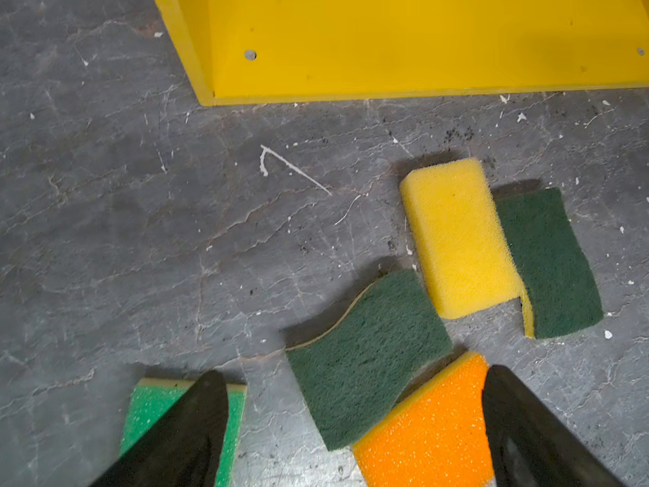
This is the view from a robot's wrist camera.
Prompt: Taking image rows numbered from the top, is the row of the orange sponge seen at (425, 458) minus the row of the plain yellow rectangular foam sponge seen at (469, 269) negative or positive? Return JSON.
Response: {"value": "positive"}

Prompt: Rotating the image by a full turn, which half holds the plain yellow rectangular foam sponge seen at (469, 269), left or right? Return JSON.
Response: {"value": "right"}

